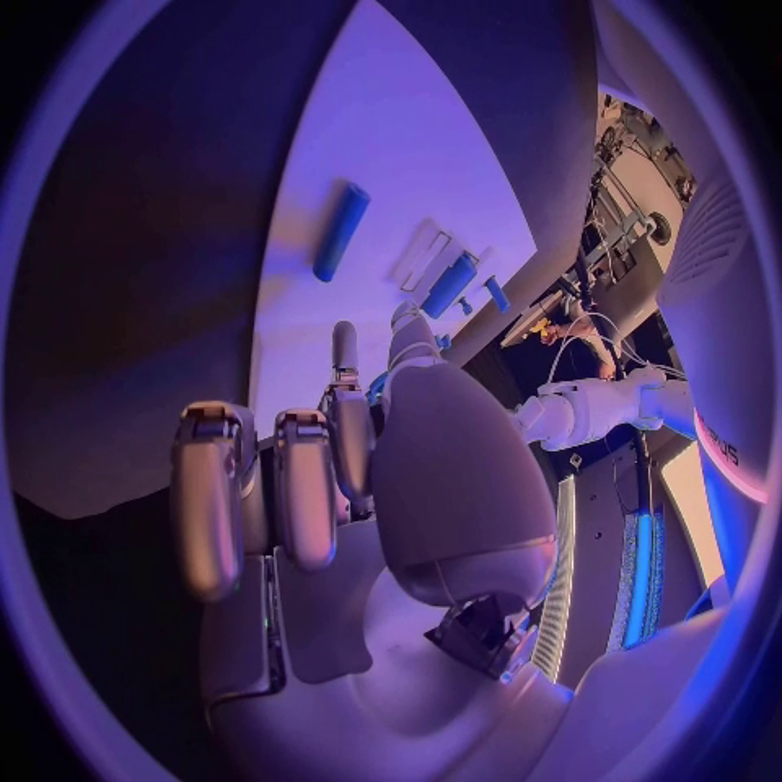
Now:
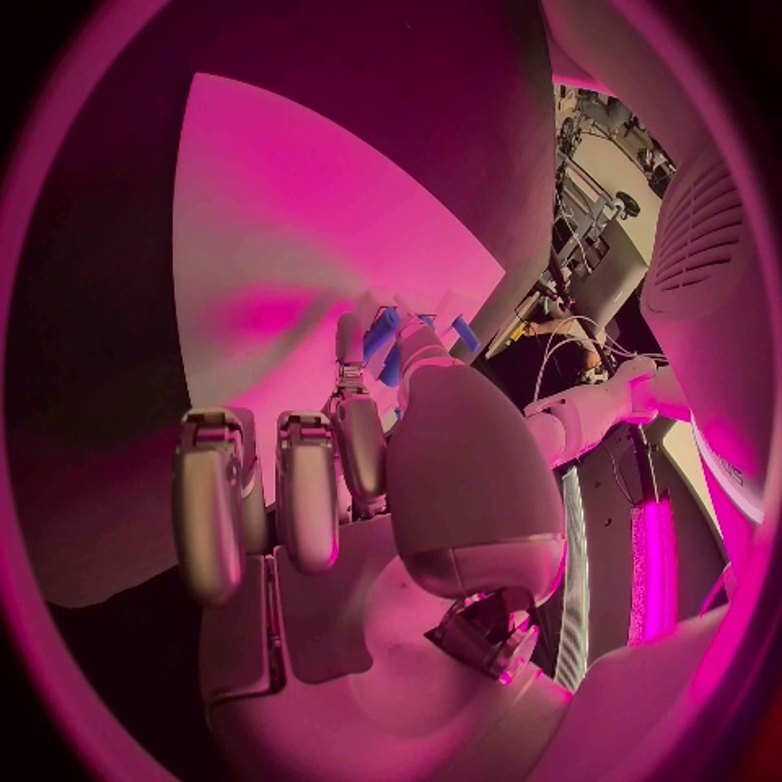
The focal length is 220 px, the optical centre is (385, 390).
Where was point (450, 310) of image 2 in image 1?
[488, 265]
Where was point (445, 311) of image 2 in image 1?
[484, 264]
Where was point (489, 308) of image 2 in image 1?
[517, 284]
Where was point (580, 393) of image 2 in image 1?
[592, 385]
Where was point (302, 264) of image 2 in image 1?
[393, 171]
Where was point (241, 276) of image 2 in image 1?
[349, 160]
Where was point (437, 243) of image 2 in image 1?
[489, 197]
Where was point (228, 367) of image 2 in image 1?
[309, 243]
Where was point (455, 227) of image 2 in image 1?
[504, 188]
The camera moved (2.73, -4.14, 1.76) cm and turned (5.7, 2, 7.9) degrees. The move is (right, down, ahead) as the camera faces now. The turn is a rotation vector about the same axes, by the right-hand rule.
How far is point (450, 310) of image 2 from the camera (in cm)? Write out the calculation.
Match in image 1: (488, 265)
Lens distortion: too large to triangulate
Depth ~ 23.6 cm
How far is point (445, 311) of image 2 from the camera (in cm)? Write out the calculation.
Match in image 1: (484, 264)
Lens distortion: too large to triangulate
Depth ~ 22.8 cm
